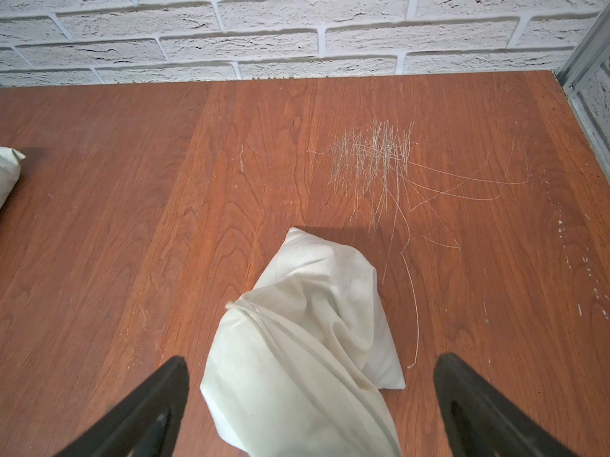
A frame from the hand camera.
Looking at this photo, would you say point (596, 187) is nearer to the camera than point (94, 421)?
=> No.
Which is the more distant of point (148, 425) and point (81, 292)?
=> Point (81, 292).
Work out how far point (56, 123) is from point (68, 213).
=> 9.2 in.
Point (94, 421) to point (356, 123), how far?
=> 18.8 in.
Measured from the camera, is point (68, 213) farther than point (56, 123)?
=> No.
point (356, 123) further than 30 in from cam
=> No.
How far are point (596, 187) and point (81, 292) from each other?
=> 26.5 in.
